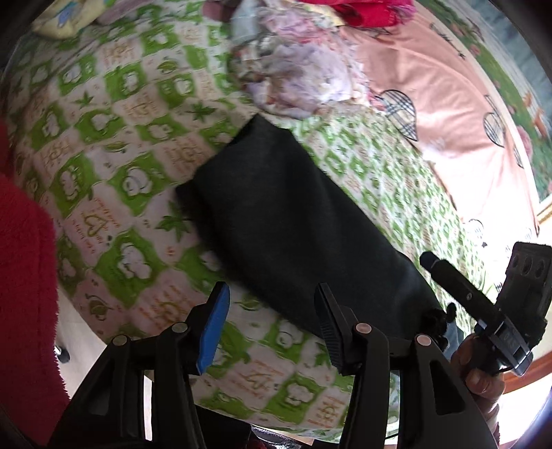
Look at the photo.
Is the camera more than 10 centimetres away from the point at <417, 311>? yes
